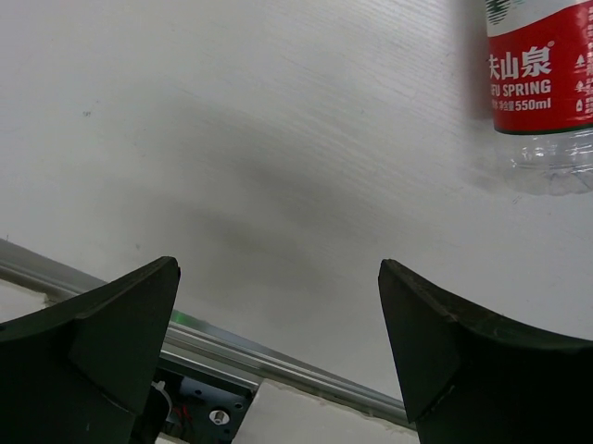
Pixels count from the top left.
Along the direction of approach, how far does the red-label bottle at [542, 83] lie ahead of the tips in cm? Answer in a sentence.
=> Depth-wise, along the approach, the red-label bottle at [542, 83] lies in front of the fingers by 7.8 cm.
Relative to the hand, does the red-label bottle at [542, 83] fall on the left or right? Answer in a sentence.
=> Horizontally, the red-label bottle at [542, 83] is offset from the gripper to the right.
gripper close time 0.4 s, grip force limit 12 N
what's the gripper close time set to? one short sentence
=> The gripper close time is 0.4 s.
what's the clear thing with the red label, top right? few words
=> A plastic water bottle
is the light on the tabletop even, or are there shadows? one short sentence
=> It's uneven, with a soft dark shadow across the middle of the tabletop.
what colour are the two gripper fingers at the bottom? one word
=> Black
